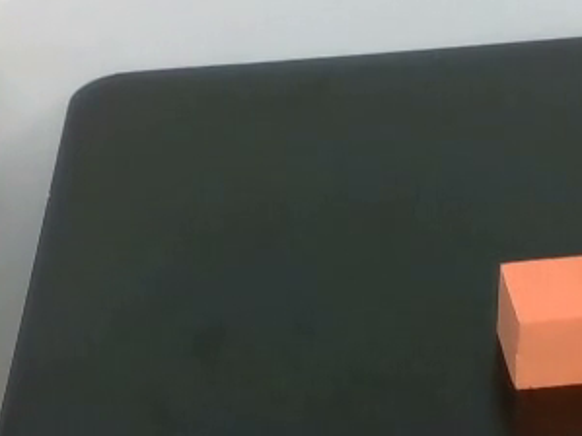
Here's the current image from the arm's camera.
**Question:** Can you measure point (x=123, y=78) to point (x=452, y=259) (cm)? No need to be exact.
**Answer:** Approx. 26 centimeters

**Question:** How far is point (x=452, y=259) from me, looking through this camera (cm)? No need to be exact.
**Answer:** Approx. 55 centimeters

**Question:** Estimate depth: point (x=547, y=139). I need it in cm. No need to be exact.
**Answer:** Approx. 63 centimeters

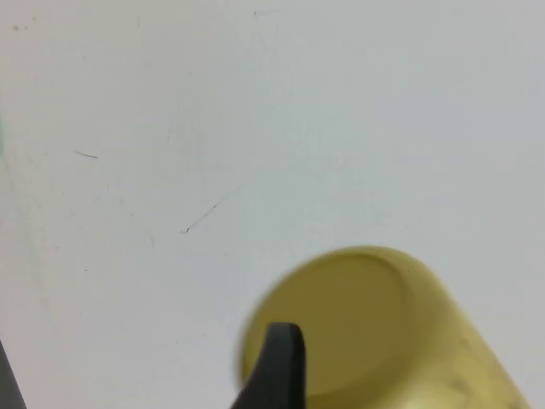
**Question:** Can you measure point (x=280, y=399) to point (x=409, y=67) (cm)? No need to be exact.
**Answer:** Approx. 61 centimeters

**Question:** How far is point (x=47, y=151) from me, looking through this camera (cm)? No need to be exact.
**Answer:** Approx. 71 centimeters

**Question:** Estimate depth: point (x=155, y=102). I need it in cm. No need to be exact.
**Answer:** Approx. 68 centimeters

